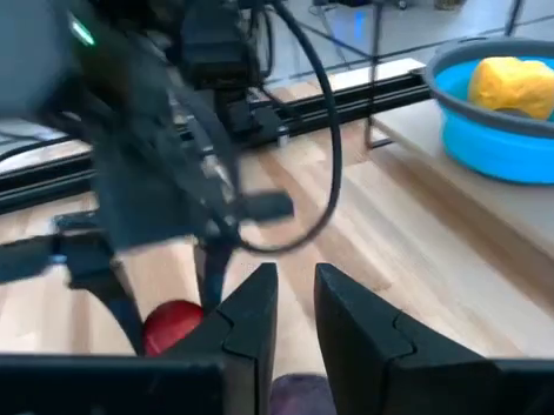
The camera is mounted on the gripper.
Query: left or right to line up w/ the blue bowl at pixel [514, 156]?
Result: right
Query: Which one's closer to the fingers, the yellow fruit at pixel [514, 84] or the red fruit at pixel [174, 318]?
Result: the red fruit
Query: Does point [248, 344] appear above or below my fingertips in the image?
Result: below
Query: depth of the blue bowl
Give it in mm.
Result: 323 millimeters
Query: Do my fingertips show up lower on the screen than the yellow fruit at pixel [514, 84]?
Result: yes
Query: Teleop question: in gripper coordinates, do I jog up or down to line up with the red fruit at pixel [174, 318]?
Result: down
